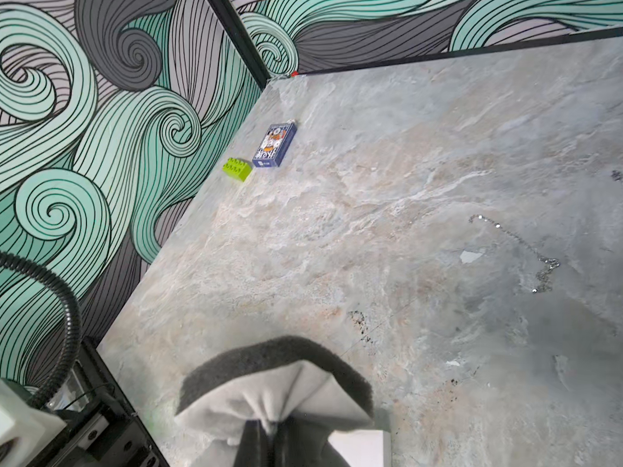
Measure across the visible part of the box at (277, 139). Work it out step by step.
Real size ≈ 9.9 cm
Edge pixels: (263, 166), (287, 122)
Size in the image = √((287 − 263)² + (166 − 122)²) = 50 px
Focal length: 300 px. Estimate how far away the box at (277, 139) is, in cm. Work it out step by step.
Depth = focal length × real size / size in the image = 300 × 9.9 / 50 = 59.4 cm
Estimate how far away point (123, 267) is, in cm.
69.5
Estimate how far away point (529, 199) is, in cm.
33.6
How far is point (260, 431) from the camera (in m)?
0.08
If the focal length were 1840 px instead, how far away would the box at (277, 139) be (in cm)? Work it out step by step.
Depth = focal length × real size / size in the image = 1840 × 9.9 / 50 = 364.3 cm
